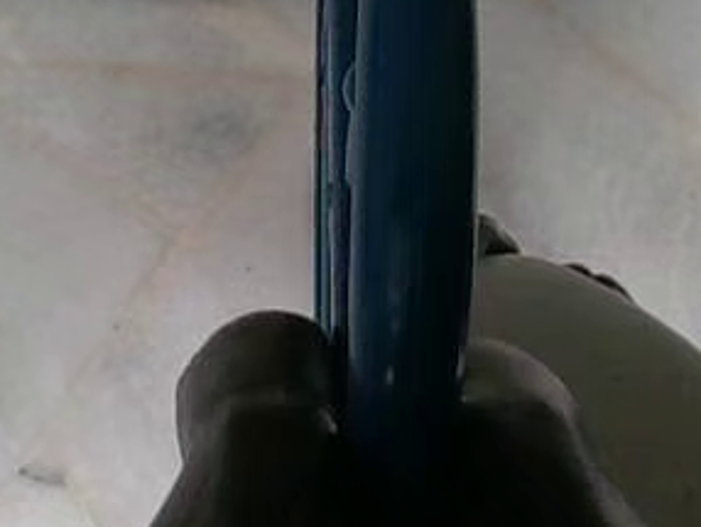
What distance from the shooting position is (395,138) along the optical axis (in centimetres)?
7.0

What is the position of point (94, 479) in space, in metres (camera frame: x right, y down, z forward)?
(-0.169, 0.143, 0.646)

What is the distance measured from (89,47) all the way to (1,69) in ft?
0.192

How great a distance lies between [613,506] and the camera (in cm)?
7.2

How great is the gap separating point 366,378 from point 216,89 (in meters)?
0.557

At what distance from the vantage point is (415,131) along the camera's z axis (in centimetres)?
6.9

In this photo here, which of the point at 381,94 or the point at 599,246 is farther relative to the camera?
the point at 599,246

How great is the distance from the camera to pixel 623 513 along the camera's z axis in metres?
0.071

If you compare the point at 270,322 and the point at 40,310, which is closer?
the point at 270,322

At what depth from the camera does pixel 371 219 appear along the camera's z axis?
0.234 ft

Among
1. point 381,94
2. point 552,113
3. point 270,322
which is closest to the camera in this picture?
point 381,94

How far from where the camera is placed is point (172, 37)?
1.991 ft

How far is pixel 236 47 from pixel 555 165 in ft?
0.680

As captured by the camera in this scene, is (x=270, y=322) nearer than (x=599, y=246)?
Yes

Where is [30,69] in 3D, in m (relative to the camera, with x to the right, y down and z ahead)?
(-0.200, -0.121, 0.611)

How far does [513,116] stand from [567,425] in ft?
1.814

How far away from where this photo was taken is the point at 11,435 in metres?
0.643

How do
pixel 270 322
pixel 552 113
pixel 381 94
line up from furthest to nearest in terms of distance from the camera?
pixel 552 113, pixel 270 322, pixel 381 94

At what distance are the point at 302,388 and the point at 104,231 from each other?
22.31 inches

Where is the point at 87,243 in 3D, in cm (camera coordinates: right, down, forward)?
(-16.8, -1.2, 62.5)

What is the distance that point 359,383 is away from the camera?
7.4 cm

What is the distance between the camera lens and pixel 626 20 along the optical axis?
60.8cm

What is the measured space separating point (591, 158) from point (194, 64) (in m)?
0.249
